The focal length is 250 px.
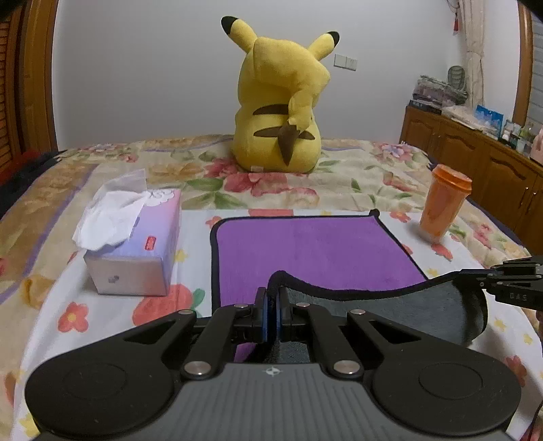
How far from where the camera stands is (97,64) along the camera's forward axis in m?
0.994

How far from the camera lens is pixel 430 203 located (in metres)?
0.391

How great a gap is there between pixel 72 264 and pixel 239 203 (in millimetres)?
322

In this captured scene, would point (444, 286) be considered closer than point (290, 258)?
Yes

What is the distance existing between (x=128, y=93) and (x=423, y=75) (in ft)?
6.960

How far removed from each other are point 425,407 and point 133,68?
1.718 m

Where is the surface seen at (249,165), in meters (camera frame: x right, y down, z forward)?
(-0.061, -0.171, 0.607)

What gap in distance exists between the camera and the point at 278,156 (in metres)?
0.578

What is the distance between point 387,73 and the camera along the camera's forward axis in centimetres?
142.1

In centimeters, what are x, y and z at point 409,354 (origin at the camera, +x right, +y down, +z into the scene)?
(4.0, 3.5, 6.0)

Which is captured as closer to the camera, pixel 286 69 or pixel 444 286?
pixel 444 286

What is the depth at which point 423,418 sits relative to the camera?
3.6cm

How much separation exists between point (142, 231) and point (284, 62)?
46.8 centimetres

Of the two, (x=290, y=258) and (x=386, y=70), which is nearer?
(x=290, y=258)

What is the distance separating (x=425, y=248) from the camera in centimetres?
39.1

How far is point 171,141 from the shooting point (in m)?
0.771

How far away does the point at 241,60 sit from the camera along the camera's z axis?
1.238 m

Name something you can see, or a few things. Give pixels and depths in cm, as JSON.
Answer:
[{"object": "towel", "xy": [305, 248], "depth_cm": 34.8}, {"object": "bed", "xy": [356, 176], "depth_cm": 66.9}, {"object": "tissue box", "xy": [136, 251], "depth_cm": 22.1}, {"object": "yellow plush toy", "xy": [282, 98], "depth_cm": 54.0}]
